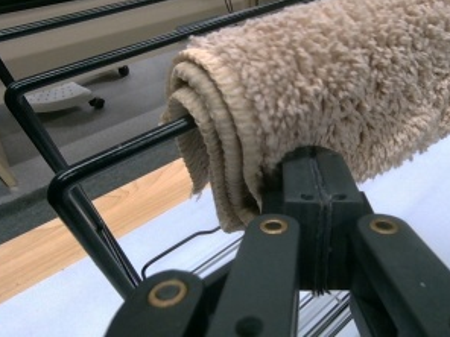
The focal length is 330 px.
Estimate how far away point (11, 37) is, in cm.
13.3
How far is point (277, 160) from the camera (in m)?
0.09
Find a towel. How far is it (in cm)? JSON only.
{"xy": [333, 87], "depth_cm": 10.9}
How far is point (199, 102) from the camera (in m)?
0.10
